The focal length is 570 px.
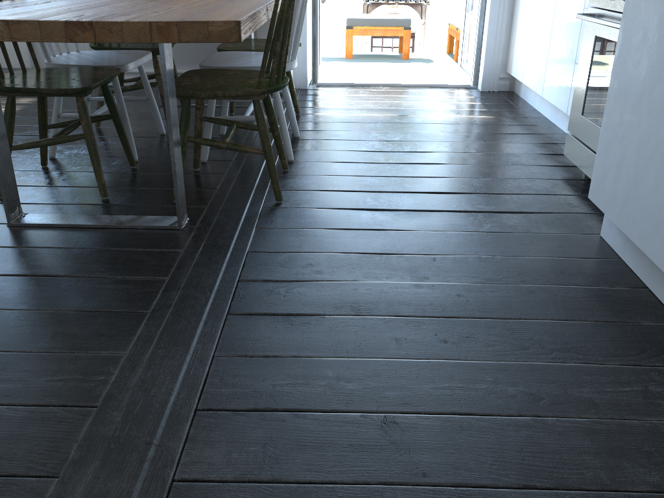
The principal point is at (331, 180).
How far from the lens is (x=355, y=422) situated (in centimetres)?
117

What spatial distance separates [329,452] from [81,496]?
0.45 metres

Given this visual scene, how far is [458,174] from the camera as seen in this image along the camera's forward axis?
2.52m

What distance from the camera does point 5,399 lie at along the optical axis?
1221 mm

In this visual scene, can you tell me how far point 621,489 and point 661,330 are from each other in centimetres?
58

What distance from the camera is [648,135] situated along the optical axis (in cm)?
155

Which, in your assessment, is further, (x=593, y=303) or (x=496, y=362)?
(x=593, y=303)

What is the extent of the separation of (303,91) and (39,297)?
271 centimetres

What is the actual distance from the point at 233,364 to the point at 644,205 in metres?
1.17

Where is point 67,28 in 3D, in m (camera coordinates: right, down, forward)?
(-0.76, -0.44, 1.65)

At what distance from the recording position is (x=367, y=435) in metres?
1.14

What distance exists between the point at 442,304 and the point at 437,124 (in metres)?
1.86

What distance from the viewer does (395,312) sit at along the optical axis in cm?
153

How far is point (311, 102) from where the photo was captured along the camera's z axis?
374 centimetres

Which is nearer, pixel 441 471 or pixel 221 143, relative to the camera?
pixel 441 471

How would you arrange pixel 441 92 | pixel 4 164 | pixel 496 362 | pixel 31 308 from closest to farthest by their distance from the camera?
pixel 496 362 < pixel 31 308 < pixel 4 164 < pixel 441 92

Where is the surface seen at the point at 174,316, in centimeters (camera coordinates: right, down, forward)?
(-42, 36, 150)

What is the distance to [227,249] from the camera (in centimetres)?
185

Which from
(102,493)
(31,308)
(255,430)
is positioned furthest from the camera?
(31,308)

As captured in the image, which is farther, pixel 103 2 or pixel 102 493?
pixel 103 2

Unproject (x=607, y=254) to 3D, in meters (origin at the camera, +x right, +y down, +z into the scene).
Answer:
(0.89, 0.24, 1.85)

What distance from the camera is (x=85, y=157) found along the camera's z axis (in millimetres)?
2684

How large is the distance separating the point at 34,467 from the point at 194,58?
3.37m
